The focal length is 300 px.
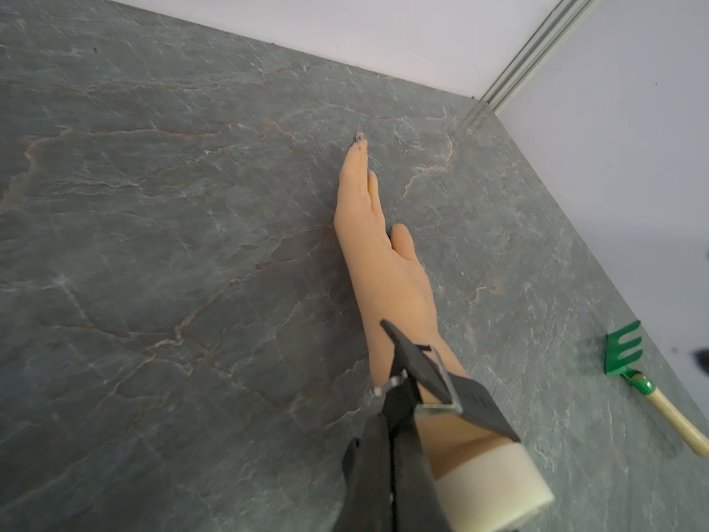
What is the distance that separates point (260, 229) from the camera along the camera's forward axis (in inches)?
8.16

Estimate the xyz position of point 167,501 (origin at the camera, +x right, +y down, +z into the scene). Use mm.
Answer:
(-75, 90, 131)

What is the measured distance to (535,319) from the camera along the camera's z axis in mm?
305

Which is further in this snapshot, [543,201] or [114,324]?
[543,201]

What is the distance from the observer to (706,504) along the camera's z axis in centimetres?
29.4

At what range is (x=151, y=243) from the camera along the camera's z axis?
0.570ft

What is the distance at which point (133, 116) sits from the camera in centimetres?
20.4

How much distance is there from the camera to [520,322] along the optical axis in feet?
0.953

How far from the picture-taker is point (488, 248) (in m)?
0.325

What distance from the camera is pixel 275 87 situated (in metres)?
0.282

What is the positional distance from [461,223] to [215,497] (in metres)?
0.295

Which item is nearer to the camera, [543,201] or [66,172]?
[66,172]

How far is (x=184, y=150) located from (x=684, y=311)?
66.1 cm

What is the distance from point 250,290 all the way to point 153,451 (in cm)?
8.1

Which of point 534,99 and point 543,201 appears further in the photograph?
point 534,99

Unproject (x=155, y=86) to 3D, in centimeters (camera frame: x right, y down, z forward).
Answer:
(-13.8, -11.8, 22.3)

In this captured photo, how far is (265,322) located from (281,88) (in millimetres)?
215
